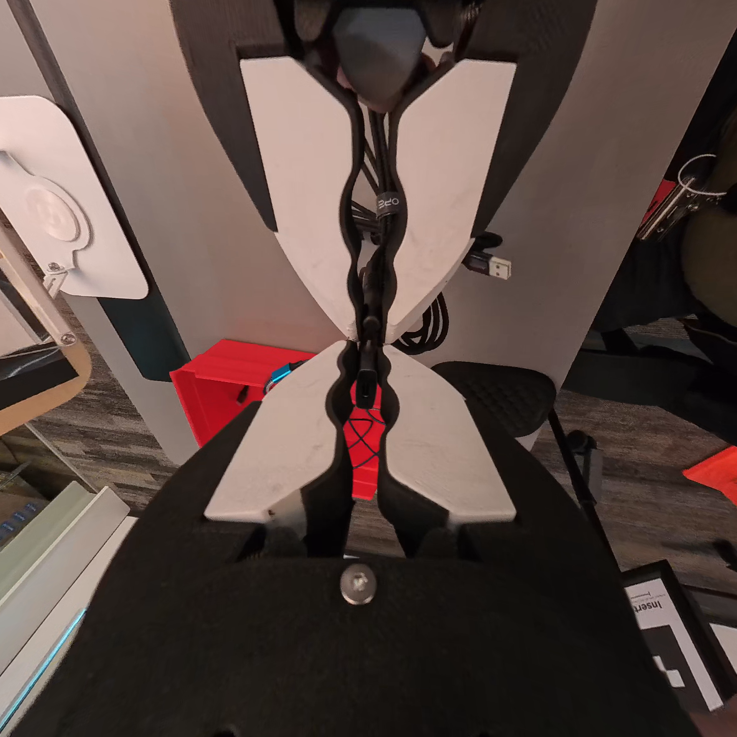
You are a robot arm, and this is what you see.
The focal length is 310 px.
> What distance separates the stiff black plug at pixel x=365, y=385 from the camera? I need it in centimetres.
12.6 cm
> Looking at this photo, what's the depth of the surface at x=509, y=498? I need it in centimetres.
6.7 cm
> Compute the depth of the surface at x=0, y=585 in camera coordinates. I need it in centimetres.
222.8 cm
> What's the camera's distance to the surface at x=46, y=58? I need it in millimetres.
301 mm
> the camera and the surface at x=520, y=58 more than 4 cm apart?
yes
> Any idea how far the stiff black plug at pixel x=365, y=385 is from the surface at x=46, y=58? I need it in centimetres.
47.3 cm
